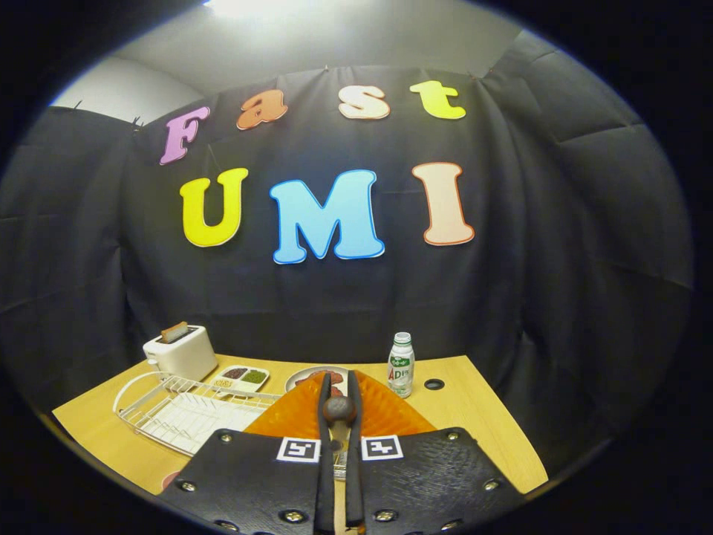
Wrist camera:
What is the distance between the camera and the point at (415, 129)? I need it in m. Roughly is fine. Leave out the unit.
0.68

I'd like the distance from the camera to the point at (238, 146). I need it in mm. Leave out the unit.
713

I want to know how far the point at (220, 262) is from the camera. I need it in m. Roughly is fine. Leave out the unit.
0.74

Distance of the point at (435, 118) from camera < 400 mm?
No.

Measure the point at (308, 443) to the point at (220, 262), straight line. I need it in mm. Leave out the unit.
816

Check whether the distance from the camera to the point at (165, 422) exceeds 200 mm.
Yes.

